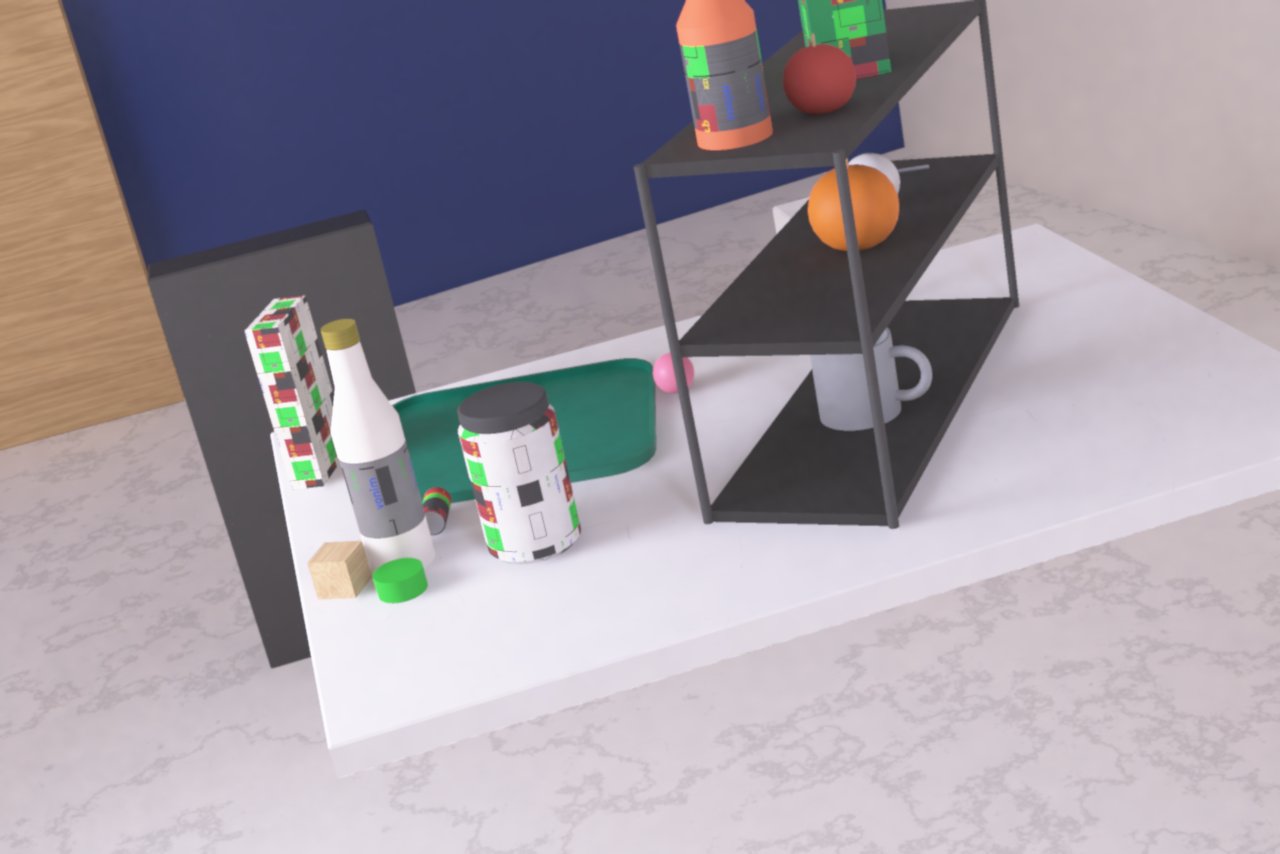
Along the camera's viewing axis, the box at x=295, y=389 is 1.75 metres out.
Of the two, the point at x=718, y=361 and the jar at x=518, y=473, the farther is the point at x=718, y=361.
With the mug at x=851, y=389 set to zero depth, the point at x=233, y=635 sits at 1.86 metres.
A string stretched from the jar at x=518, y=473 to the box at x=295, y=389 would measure 0.34 metres.
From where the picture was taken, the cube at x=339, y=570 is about 1.54 metres away.
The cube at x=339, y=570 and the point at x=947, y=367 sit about 0.62 metres from each other.
